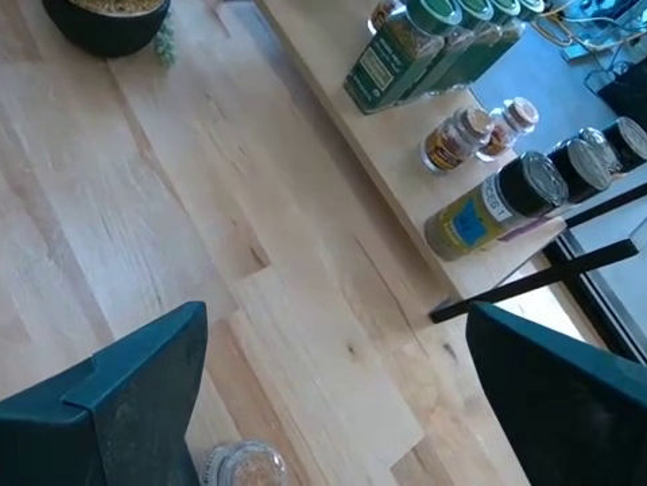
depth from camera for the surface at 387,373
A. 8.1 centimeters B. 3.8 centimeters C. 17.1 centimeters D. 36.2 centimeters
D
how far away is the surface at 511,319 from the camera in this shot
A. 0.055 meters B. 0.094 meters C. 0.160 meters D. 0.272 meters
B
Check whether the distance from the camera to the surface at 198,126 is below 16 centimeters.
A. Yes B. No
B
